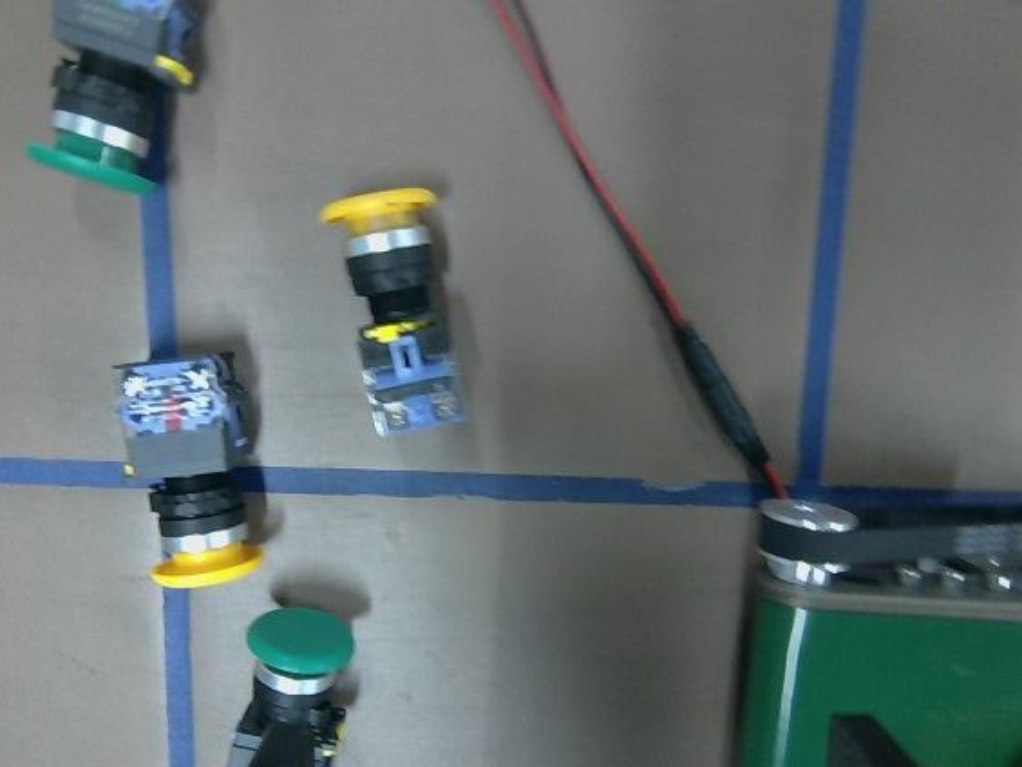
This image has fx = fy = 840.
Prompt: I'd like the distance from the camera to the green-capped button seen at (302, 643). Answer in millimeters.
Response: 298

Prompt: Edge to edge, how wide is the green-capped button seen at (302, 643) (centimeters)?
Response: 3.7

